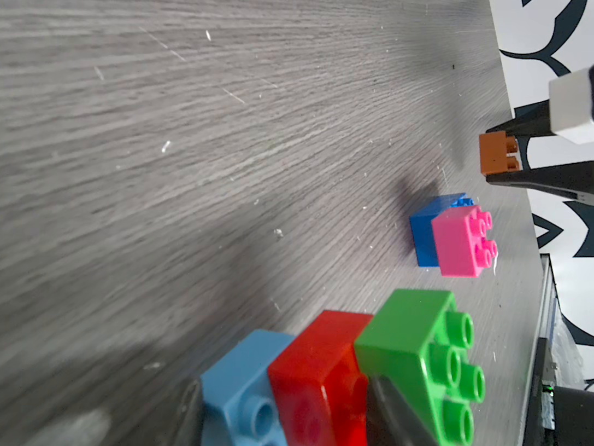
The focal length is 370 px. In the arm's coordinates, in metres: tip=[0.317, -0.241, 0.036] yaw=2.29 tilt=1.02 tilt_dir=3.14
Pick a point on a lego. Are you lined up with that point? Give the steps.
Lego: at (319, 384)
Going straight down, the gripper lands at: (272, 404)
Gap right in the picture ≈ -0.002 m
Gap up in the picture ≈ 0.007 m
Picture right, in the arm's axes = (cos(yaw), sin(yaw)) = (cos(2.29), sin(2.29)) = (-0.659, 0.752)
Picture up, in the arm's axes = (-sin(yaw), cos(yaw)) = (-0.752, -0.659)
Move = gap right * picture right + gap up * picture up = -0.002 * (-0.659, 0.752) + 0.007 * (-0.752, -0.659) = (-0.004, -0.006) m
Target = tip + move = (0.317, -0.241) + (-0.004, -0.006) = (0.313, -0.247) m
Length of the move = sqrt((-0.004)^2 + (-0.006)^2) = 0.007 m
Lined up (within 0.02 m)? 0.007 < 0.02, so yes
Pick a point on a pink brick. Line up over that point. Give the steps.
Pink brick: at (461, 225)
Going straight down, the gripper lands at: (272, 404)
Gap right in the picture ≈ 0.133 m
Gap up in the picture ≈ 0.058 m
Picture right, in the arm's axes = (cos(yaw), sin(yaw)) = (cos(2.29), sin(2.29)) = (-0.659, 0.752)
Picture up, in the arm's axes = (-sin(yaw), cos(yaw)) = (-0.752, -0.659)
Move = gap right * picture right + gap up * picture up = 0.133 * (-0.659, 0.752) + 0.058 * (-0.752, -0.659) = (-0.131, 0.062) m
Target = tip + move = (0.317, -0.241) + (-0.131, 0.062) = (0.186, -0.179) m
Length of the move = sqrt((-0.131)^2 + 0.062^2) = 0.145 m
Already lined up (within 0.02 m)? 0.145 >= 0.02, so no
